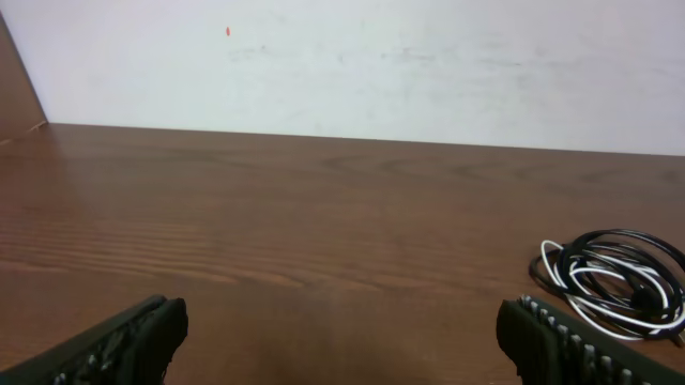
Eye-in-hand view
The real-world distance between the point at (600, 29) and the point at (441, 99) is approximately 9.7 inches.
The point at (278, 170) lies at a distance from the point at (428, 172) of about 8.7 inches.
The point at (441, 99) has a depth from the camera of 22.7 inches.
The point at (600, 29) lies at roughly 20.2 inches from the camera.
Measured point to point, the point at (278, 64) and the point at (374, 93) are 6.3 inches apart.
The point at (278, 64) sits 22.0 inches from the camera.
From the lens, the point at (278, 170) is about 19.9 inches away.
The camera is separated from the point at (348, 273) by 13.2 inches.
